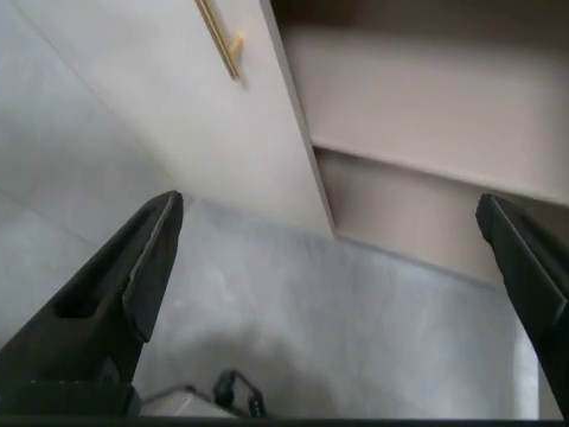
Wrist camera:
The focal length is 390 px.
[request] how far apart the gold handle at [221, 43] and the spot at pixel [398, 202]
Round it. Tell me briefly.
[reply] Roughly 52 cm.
[request] Looking at this photo, what's the depth of the gold handle at [221, 43]? Round it. Tell me briefly.
[reply] It's about 39 cm away.
[request] what is distance between the spot at pixel [486, 358] and the spot at pixel [218, 257]
Round it. Tell me briefly.
[reply] Just about 63 cm.
[request] Is it the spot at pixel [486, 358] or the spot at pixel [166, 58] that's closer to the camera? Tell me briefly.
[reply] The spot at pixel [166, 58] is nearer the lens.
[request] Has the spot at pixel [352, 333] got more than 54 cm of space between it and the camera? Write 1 for yes and 0 for no.
[reply] 1
[request] How far into the scene is the spot at pixel [70, 87], counting from the camera? Round it. Tell me briefly.
[reply] Its depth is about 65 cm.
[request] Give me the range from the camera to the spot at pixel [398, 202]. Round it. Tell me briefly.
[reply] Looks like 79 cm.
